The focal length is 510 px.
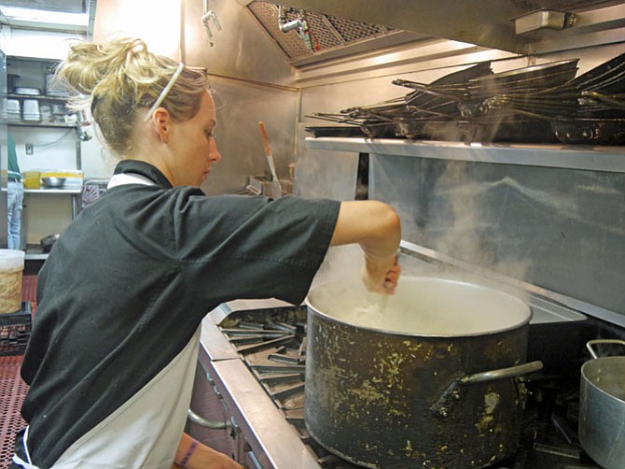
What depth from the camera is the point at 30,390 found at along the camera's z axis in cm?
96

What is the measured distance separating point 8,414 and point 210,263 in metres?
2.18

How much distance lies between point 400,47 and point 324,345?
4.80 feet

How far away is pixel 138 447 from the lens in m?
0.96

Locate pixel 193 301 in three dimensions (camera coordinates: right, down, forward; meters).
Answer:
(-0.19, 0.10, 0.80)

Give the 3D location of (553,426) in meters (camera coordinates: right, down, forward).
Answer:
(0.53, 0.42, 1.12)

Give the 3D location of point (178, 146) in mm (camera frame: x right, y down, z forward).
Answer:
(-264, -174, 1006)

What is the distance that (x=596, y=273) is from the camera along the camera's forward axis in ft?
4.23

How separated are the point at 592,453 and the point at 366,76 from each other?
1.78 meters

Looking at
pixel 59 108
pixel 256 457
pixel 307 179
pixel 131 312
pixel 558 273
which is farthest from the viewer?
pixel 59 108

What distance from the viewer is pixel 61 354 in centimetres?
89

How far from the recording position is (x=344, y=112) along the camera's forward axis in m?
1.59

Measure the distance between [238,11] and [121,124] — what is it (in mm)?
2039

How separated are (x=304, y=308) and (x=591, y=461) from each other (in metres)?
1.12

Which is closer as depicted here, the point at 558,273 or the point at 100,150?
the point at 100,150

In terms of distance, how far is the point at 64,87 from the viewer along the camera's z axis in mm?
1127

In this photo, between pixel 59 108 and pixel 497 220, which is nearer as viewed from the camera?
pixel 497 220

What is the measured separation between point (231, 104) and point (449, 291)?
201 cm

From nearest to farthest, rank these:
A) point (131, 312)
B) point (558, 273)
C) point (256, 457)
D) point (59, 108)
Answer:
point (131, 312) → point (256, 457) → point (558, 273) → point (59, 108)

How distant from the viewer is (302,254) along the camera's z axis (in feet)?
2.40

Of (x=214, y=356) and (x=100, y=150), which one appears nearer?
(x=100, y=150)

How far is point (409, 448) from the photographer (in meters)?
0.87

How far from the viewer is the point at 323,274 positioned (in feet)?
6.84
